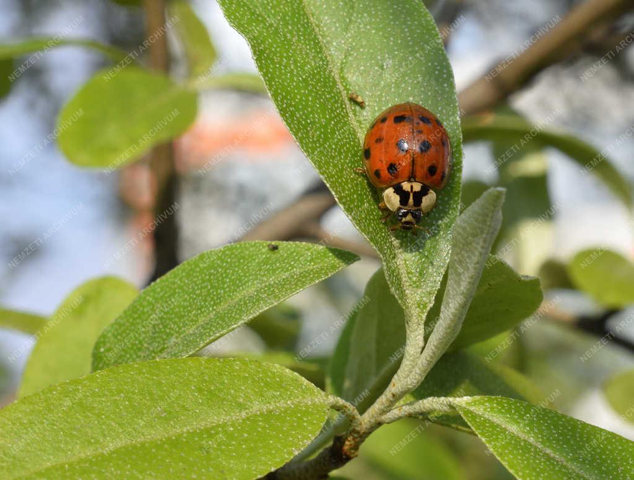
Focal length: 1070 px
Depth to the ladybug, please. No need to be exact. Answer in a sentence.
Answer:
I'd say 6 centimeters.
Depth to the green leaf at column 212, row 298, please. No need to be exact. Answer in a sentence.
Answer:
I'd say 6 centimeters.
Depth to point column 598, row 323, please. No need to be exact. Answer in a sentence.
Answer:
I'd say 9 centimeters.
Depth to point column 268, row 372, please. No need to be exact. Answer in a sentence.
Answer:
I'd say 5 centimeters.
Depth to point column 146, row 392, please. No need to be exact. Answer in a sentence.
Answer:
I'd say 5 centimeters.
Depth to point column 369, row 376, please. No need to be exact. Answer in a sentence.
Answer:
I'd say 6 centimeters.
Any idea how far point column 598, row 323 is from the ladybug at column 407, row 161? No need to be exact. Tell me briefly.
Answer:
Roughly 4 centimeters.
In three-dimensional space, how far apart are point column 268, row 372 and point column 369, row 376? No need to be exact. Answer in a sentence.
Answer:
The distance is about 1 centimeter.
